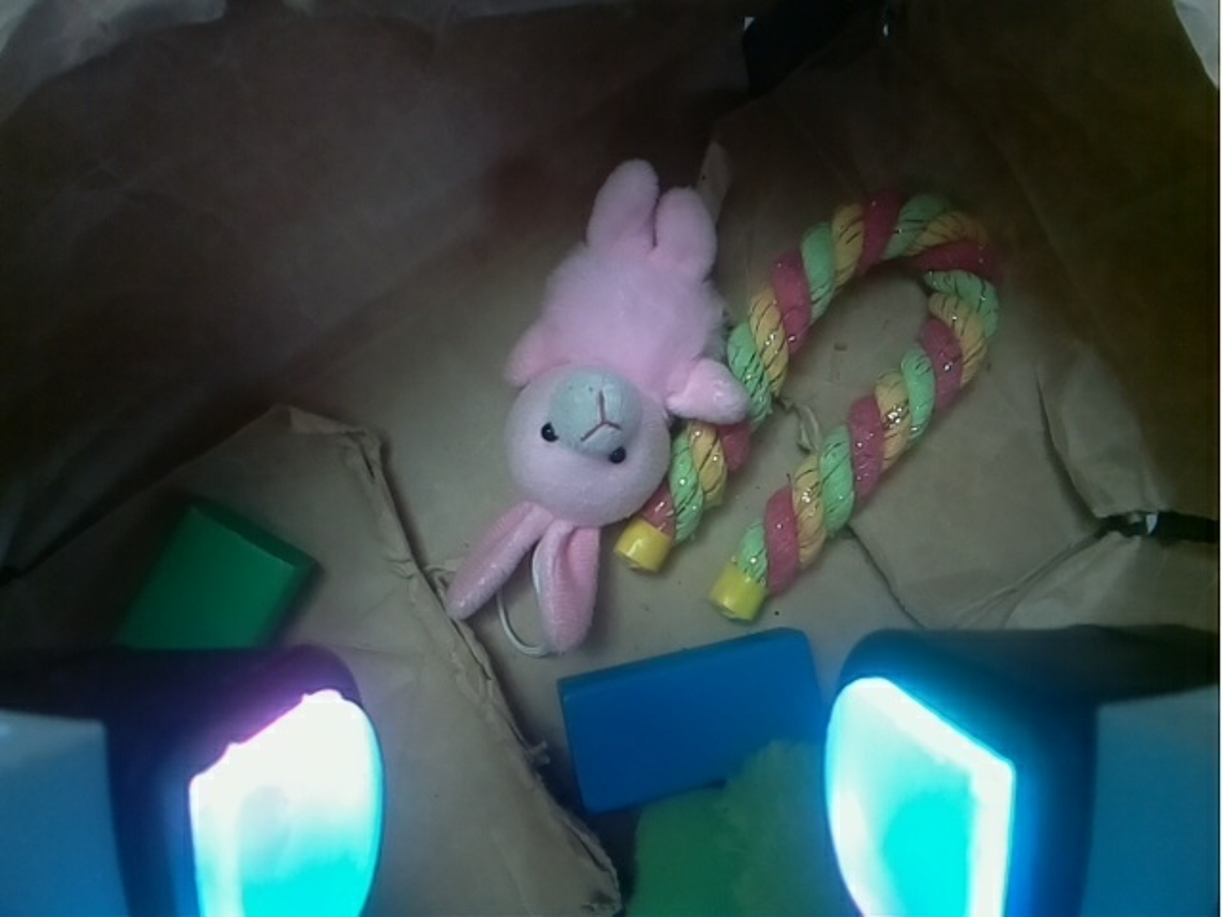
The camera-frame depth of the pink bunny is 6 inches.
